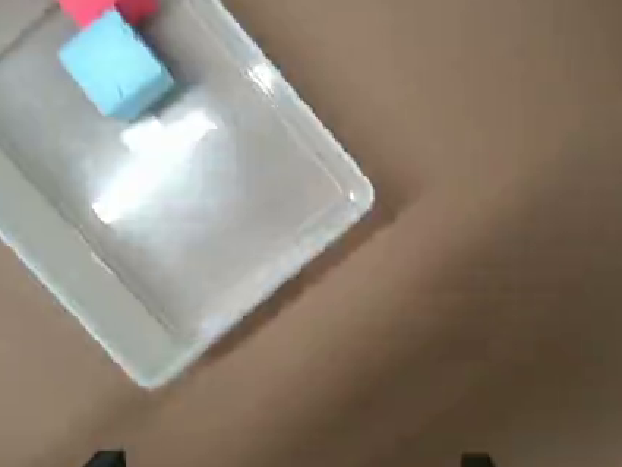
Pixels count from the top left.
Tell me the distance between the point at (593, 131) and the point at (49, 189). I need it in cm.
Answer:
50.4
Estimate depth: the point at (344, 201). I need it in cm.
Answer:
52.2
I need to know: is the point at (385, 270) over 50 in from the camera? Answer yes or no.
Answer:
no
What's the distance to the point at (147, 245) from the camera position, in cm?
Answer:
53.3
